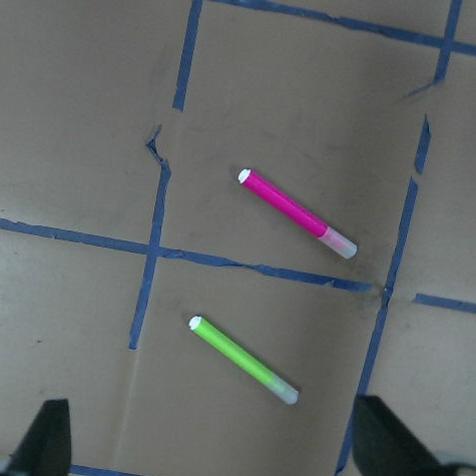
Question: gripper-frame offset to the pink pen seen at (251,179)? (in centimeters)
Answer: 5.9 right, 9.0 up, 28.1 forward

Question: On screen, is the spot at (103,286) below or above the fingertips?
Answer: above

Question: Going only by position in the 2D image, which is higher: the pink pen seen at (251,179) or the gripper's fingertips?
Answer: the pink pen seen at (251,179)

